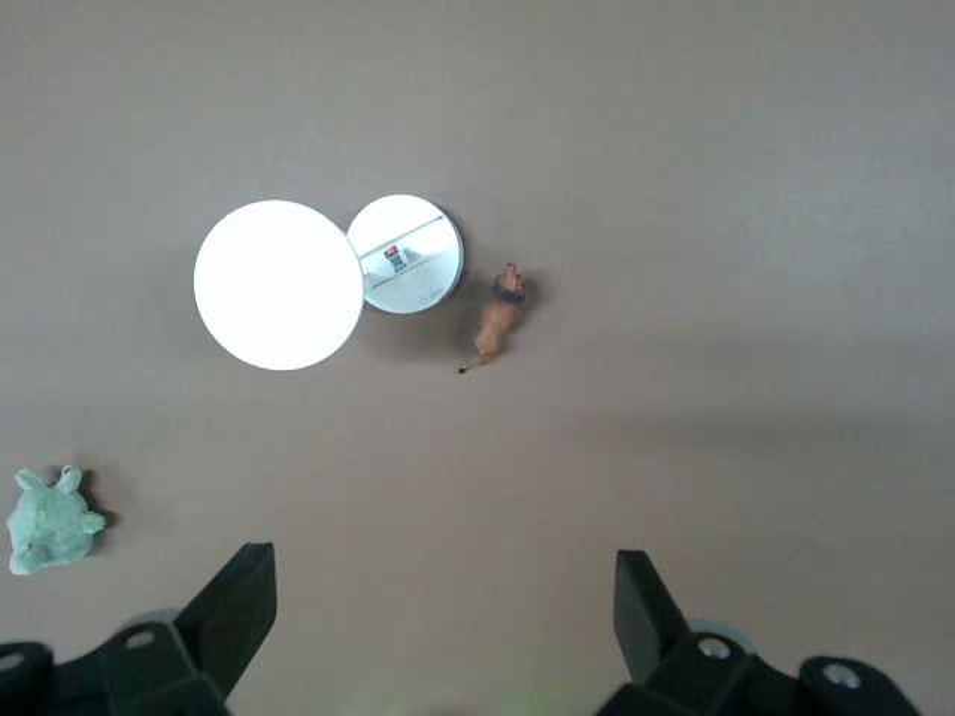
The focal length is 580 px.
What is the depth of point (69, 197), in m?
0.63
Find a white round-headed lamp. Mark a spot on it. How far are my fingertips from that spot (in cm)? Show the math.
Where the fingertips would meet: at (445, 583), depth ≈ 16.4 cm
White round-headed lamp: at (276, 282), depth ≈ 40.0 cm
Forward = object depth − fingertip depth = 40.0 − 16.4 = 23.6 cm
Right of the fingertips ≈ -13.2 cm
Down from the fingertips ≈ -11.9 cm
Total distance = √(forward² + right² + down²) = √(23.6² + (-13.2)² + (-11.9)²) = 29.5 cm
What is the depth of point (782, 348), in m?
0.59
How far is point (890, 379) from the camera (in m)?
0.59
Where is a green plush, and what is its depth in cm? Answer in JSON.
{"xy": [51, 522], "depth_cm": 66.9}
